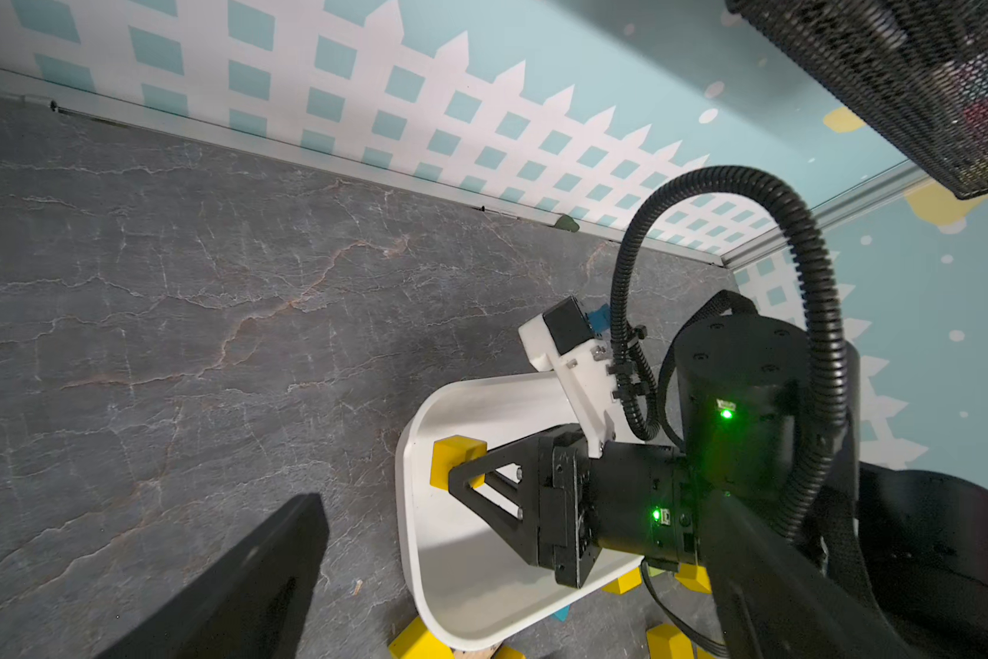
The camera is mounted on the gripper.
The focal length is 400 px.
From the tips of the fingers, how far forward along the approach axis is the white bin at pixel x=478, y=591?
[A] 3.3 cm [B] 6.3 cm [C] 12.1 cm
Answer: C
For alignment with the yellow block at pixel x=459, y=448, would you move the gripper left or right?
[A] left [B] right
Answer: A
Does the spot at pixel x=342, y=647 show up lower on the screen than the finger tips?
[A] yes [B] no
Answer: A
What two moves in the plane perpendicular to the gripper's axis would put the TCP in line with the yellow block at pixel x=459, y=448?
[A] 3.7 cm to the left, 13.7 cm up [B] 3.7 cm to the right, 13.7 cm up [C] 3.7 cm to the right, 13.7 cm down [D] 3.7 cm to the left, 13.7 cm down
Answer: D
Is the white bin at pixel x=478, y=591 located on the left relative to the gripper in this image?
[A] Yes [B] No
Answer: A
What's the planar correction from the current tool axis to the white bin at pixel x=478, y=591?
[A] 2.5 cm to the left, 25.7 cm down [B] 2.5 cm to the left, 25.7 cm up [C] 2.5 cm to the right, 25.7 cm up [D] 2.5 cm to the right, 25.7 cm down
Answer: A
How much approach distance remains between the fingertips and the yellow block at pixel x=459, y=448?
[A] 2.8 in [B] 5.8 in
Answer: B
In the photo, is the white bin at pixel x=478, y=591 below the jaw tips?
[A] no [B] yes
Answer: B
